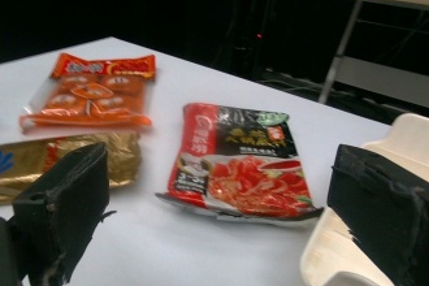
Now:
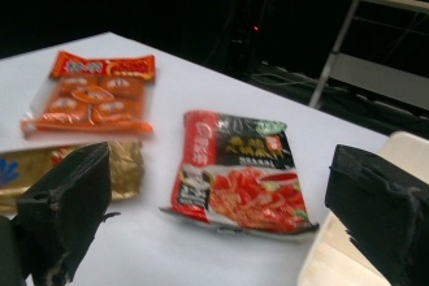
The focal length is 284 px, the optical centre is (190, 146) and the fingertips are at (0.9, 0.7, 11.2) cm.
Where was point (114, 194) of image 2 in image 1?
[111, 183]
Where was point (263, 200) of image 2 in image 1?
[264, 186]
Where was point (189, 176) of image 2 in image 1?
[187, 164]
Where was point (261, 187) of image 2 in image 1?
[263, 174]
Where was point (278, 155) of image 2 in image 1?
[281, 144]
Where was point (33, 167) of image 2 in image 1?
[28, 157]
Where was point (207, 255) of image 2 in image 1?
[206, 242]
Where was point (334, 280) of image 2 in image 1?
[342, 266]
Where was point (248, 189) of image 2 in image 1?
[249, 176]
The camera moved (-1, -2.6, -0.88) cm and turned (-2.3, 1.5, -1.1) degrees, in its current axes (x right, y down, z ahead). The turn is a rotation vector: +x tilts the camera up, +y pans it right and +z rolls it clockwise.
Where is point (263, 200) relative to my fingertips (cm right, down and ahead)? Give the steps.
Match in image 1: (264, 186)
Lens distortion: small
Corrected for the turn = (264, 186) rotated by (2.3, -1.5, 1.1) degrees = (255, 176)
Parallax in y = 176 - 200 = -24 px
Pixels from centre = 176 - 146 = 30 px
Depth = (focal length * move down - pixels from centre * move ahead) / parallax = (284 * (-2.6) - 30 * (-0.88)) / (-24) = (-738.4 - (-26.4)) / (-24) = -712 / (-24) = 29.7 cm
Right of the camera = (x - centre x) * depth / focal length = (263 - 190) * 29.7 / 284 = 7.6 cm
Down from the camera = (y - centre y) * depth / focal length = (200 - 146) * 29.7 / 284 = 5.6 cm
From the fingertips = (right, down, depth) - fingertips = (7.6, 5.6, 29.7) - (0.9, 0.7, 11.2) = (6.7, 4.9, 18.5) cm
Would closing now pinch that exact spot? no
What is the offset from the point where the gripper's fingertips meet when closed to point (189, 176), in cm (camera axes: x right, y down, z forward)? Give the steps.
Match in image 1: (187, 164)
Lens distortion: small
Corrected for the turn = (187, 164) rotated by (2.3, -1.5, 1.1) degrees = (179, 152)
Parallax in y = 152 - 176 = -24 px
Pixels from centre = 152 - 146 = 6 px
Depth = (focal length * move down - pixels from centre * move ahead) / parallax = (284 * (-2.6) - 6 * (-0.88)) / (-24) = (-738.4 - (-5.28)) / (-24) = -733.12 / (-24) = 30.5 cm
Right of the camera = (x - centre x) * depth / focal length = (189 - 190) * 30.5 / 284 = -0.1 cm
Down from the camera = (y - centre y) * depth / focal length = (176 - 146) * 30.5 / 284 = 3.2 cm
From the fingertips = (right, down, depth) - fingertips = (-0.1, 3.2, 30.5) - (0.9, 0.7, 11.2) = (-1.0, 2.5, 19.3) cm
Would closing now pinch that exact spot? no
